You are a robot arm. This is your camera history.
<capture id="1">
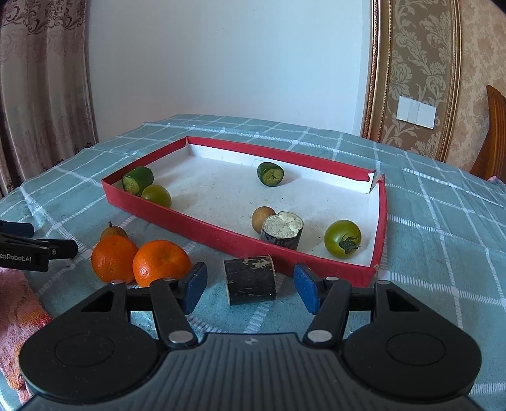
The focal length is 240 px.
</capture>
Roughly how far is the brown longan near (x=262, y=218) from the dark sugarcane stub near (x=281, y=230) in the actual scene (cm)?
about 3.0 centimetres
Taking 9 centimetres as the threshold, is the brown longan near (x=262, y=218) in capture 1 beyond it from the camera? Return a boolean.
true
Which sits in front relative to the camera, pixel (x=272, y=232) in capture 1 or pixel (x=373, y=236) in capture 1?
pixel (x=272, y=232) in capture 1
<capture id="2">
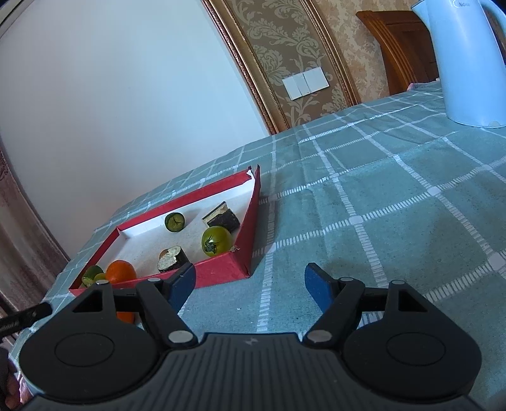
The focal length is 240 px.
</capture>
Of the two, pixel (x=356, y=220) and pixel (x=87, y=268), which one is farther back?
pixel (x=87, y=268)
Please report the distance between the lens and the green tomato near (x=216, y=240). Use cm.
about 23.1 centimetres
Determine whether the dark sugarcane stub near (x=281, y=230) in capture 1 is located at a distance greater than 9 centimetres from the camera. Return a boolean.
true
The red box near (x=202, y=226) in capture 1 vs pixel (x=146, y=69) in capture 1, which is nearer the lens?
the red box near (x=202, y=226) in capture 1
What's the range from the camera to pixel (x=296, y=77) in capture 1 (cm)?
about 74.3 centimetres
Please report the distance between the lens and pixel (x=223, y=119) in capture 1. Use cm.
about 66.2 centimetres
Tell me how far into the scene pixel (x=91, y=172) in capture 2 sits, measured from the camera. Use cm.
about 85.9 centimetres
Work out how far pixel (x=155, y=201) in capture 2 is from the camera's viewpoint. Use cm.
about 59.2 centimetres
